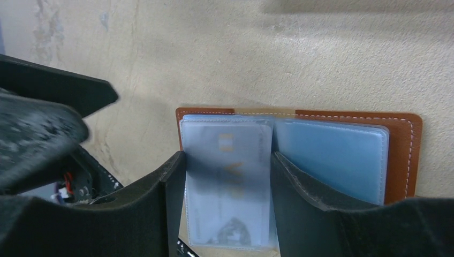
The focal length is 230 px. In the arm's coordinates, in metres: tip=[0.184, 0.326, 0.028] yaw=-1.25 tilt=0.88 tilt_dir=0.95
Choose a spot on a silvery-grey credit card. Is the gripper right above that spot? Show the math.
Silvery-grey credit card: at (227, 143)
Where the gripper would land: (228, 156)
Gap right in the image ~ 0.004 m
Gap up in the image ~ 0.011 m
Image right, in the arm's axes = (cos(yaw), sin(yaw)) = (cos(-1.25), sin(-1.25)) = (0.315, -0.949)
Image up, in the arm's axes = (-sin(yaw), cos(yaw)) = (0.949, 0.315)
Move = gap right * image right + gap up * image up = 0.004 * (0.315, -0.949) + 0.011 * (0.949, 0.315) = (0.012, 0.000) m
Target = tip + move = (0.184, 0.326) + (0.012, 0.000) = (0.196, 0.326) m
Distance to move = sqrt(0.012**2 + 0.000**2) = 0.012 m
Lined up (within 0.02 m)? 0.012 < 0.02, so yes
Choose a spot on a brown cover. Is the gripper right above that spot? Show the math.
Brown cover: at (402, 123)
Where the gripper would land: (228, 156)
Gap right in the image ~ 0.088 m
Gap up in the image ~ 0.028 m
Image right, in the arm's axes = (cos(yaw), sin(yaw)) = (cos(-1.25), sin(-1.25)) = (0.315, -0.949)
Image up, in the arm's axes = (-sin(yaw), cos(yaw)) = (0.949, 0.315)
Move = gap right * image right + gap up * image up = 0.088 * (0.315, -0.949) + 0.028 * (0.949, 0.315) = (0.054, -0.075) m
Target = tip + move = (0.184, 0.326) + (0.054, -0.075) = (0.238, 0.251) m
Distance to move = sqrt(0.054**2 + (-0.075)**2) = 0.092 m
Lined up (within 0.02 m)? 0.092 >= 0.02, so no
